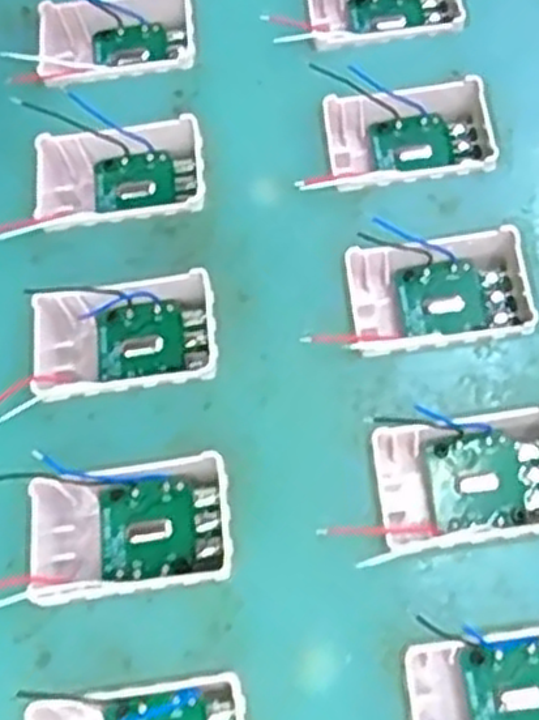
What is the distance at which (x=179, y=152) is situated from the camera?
6.75 inches

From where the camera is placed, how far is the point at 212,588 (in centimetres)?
14.1

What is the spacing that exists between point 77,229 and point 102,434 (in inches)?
1.53

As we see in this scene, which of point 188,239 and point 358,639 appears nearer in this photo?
point 358,639

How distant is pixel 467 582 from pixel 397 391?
0.102 ft

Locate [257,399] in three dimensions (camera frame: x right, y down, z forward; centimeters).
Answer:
(-0.2, 0.6, 14.9)

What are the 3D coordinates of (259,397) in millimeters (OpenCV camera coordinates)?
(-2, 6, 149)

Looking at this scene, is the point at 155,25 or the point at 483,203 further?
the point at 155,25

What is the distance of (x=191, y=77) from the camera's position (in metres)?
0.168

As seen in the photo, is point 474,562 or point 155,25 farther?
point 155,25

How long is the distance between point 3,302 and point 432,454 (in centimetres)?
8.0

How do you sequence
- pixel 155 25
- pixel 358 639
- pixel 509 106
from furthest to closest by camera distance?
pixel 155 25 → pixel 509 106 → pixel 358 639

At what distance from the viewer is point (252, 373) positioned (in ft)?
0.493

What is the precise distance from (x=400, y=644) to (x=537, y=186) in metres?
0.080

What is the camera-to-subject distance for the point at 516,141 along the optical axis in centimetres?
15.6

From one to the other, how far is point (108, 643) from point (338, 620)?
0.035 m

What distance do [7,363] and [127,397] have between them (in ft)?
0.072

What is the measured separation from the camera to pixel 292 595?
13.9cm

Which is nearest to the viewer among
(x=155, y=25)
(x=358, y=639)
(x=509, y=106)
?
(x=358, y=639)

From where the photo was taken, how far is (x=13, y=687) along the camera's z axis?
14.1cm

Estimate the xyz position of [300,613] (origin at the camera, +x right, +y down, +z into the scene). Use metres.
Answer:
(0.005, 0.037, 0.138)

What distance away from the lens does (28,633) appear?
144mm

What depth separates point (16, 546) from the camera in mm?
147
